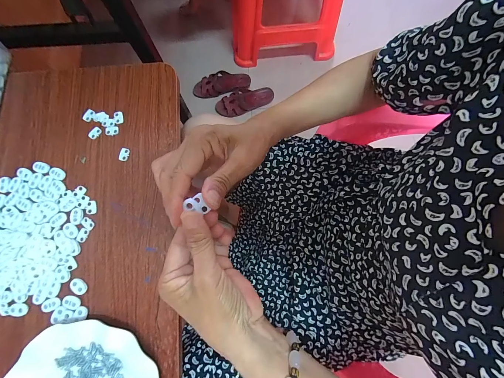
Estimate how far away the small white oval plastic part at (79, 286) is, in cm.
31.3
